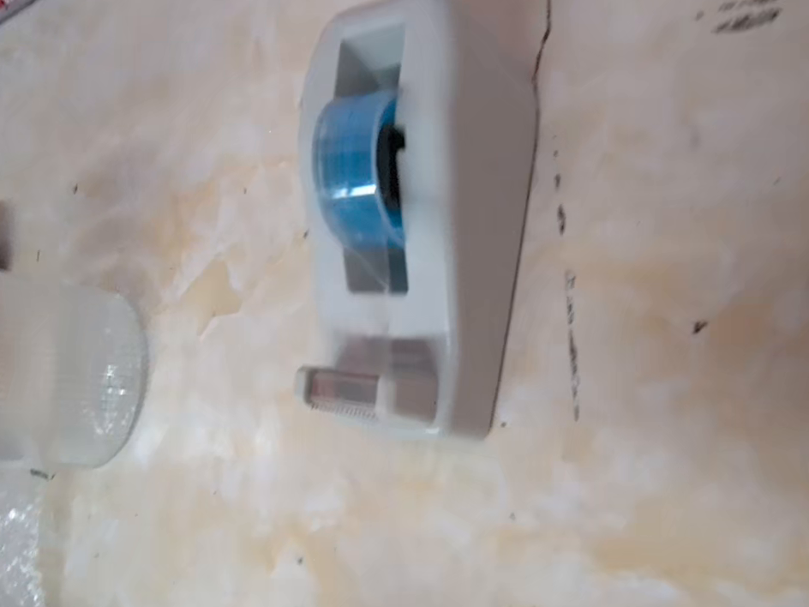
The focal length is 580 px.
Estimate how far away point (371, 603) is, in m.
0.20
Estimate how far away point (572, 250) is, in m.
0.17
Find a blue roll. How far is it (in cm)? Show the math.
Position in the image: (356, 137)
Edges: (314, 173), (395, 170)
Span in pixels = √((395 − 314)² + (173 − 170)²) = 81 px
Actual span ≈ 2.2 cm
Distance from the camera = focal length × actual span / span in pixels = 580 × 2.2 / 81 = 15.8 cm
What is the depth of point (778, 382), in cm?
14.4
